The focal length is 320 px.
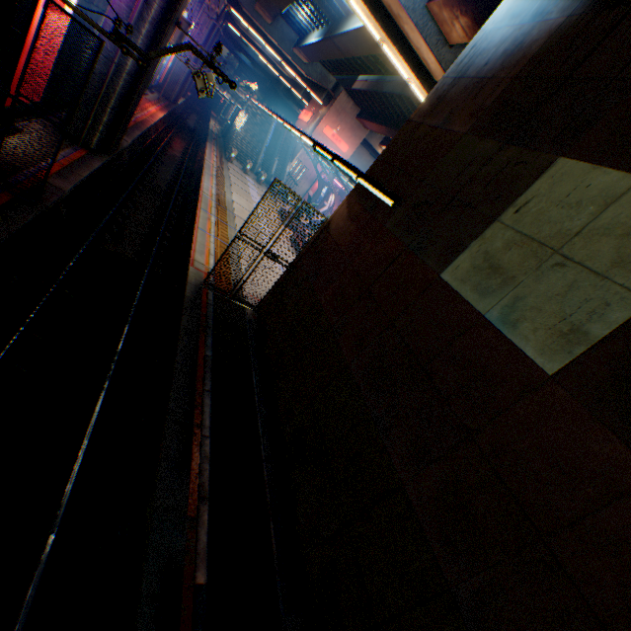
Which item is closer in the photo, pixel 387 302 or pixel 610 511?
pixel 610 511

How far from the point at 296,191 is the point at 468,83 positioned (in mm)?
41547

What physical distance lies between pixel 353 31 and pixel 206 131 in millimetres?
30959

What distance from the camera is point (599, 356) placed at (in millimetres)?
4287

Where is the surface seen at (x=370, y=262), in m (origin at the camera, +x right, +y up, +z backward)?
(1.57, 1.53, -9.00)

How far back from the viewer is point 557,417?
437 centimetres

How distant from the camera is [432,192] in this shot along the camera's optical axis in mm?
8261

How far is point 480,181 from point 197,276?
1008 centimetres

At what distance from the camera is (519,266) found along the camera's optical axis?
5.65 metres

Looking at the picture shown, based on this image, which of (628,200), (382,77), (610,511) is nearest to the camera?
(610,511)

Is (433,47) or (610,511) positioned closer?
(610,511)

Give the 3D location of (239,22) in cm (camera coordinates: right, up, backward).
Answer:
(-1111, 4282, -4594)

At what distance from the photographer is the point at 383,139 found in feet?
153

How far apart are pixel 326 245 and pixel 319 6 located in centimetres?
2660

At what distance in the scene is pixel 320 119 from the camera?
4398 centimetres

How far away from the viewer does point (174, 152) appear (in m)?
28.2

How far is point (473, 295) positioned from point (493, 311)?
0.55 metres

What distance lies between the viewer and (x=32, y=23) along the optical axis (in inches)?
290

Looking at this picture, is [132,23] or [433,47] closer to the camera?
[132,23]

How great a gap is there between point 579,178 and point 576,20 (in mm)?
4590

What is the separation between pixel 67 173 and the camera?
1175 cm

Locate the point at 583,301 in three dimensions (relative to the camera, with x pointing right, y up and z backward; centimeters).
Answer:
(398, 21, -470)

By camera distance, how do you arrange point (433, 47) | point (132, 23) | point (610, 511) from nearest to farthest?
1. point (610, 511)
2. point (132, 23)
3. point (433, 47)
